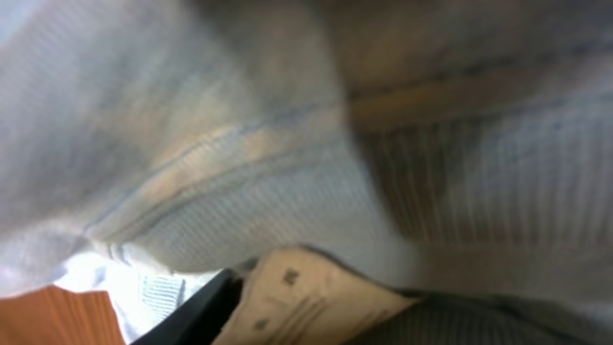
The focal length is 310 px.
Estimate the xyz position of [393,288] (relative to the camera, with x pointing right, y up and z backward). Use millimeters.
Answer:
(22, -29, -77)

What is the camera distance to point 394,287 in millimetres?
78

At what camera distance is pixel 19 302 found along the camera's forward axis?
0.266 m

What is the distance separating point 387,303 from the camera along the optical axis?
0.243ft

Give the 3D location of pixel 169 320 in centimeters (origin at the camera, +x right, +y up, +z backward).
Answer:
(-2.7, -3.0, -6.1)

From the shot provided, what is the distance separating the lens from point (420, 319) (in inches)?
2.50

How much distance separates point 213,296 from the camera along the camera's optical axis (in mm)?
72

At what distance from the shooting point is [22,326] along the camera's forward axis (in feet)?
0.958

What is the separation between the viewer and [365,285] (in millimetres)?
74

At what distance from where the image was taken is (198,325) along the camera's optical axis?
0.201 feet

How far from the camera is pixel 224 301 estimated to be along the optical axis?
3.02 inches
